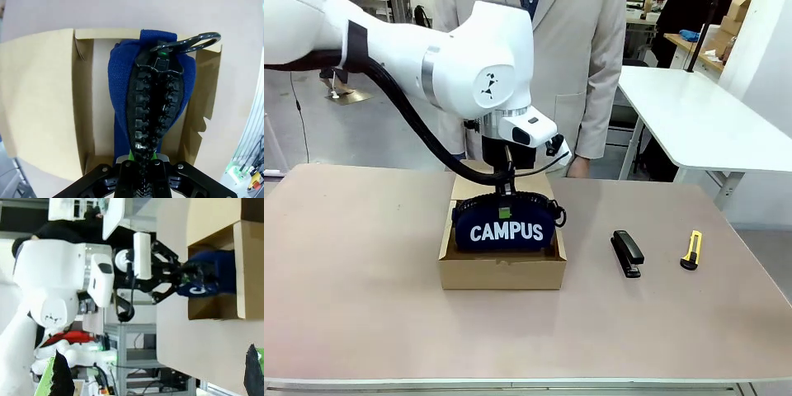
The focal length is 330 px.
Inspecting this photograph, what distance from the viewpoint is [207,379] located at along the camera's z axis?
859 millimetres

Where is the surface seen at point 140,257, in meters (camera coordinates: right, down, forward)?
(0.014, -0.064, 0.528)

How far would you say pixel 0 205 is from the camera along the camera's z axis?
6364 millimetres

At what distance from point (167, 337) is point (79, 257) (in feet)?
2.12

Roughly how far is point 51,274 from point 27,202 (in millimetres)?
6599

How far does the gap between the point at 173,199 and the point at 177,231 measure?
130 mm

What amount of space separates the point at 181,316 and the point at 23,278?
58.3 cm

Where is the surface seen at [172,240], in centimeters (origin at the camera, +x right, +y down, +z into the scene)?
(13.7, -19.4, 111.3)

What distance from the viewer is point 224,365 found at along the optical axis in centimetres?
77.5

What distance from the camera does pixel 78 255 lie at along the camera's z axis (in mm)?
572

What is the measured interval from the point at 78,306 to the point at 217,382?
0.42 metres

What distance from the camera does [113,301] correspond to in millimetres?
593

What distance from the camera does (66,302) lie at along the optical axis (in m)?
0.58

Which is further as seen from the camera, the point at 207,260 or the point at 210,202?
the point at 210,202

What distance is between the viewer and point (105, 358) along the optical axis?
2.57m

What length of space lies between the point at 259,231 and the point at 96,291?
319mm

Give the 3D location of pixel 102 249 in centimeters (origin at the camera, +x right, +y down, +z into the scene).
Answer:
(-5.3, -8.3, 58.3)

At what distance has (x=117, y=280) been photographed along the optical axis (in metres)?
0.57

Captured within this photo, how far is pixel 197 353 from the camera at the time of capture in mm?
920

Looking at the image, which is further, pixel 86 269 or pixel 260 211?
pixel 260 211
